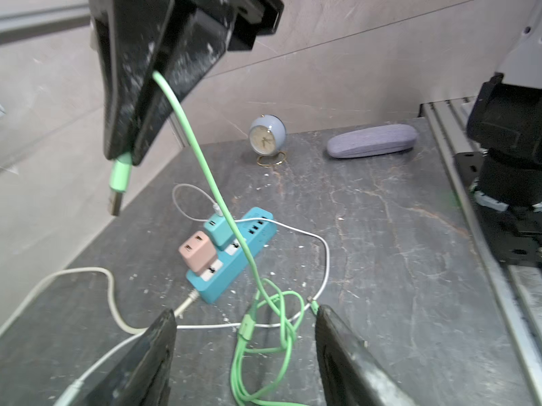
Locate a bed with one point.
I don't see a bed.
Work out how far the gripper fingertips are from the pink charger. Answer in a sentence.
From the end effector fingertips to the pink charger it is 22.5 cm.
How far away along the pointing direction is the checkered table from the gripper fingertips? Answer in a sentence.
I don't see a checkered table.
